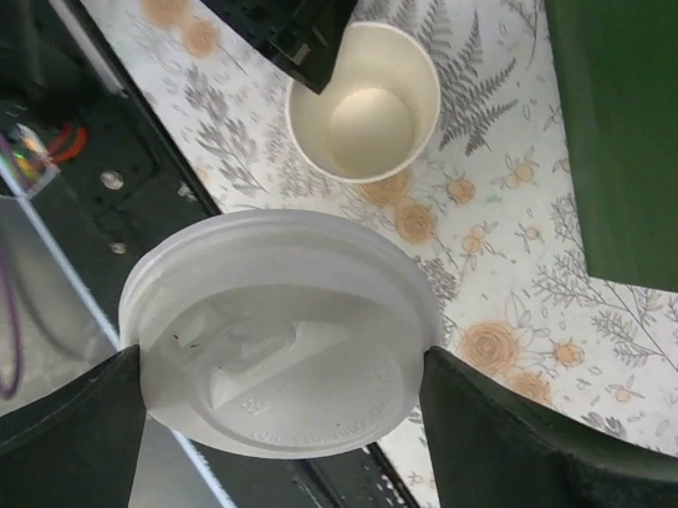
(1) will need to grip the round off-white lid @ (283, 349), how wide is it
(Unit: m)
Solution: Something like 0.084 metres.
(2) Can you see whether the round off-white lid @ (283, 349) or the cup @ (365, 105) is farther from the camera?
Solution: I think the cup.
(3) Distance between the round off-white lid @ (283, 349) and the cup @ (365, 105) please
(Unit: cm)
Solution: I'd say 27.6 centimetres.
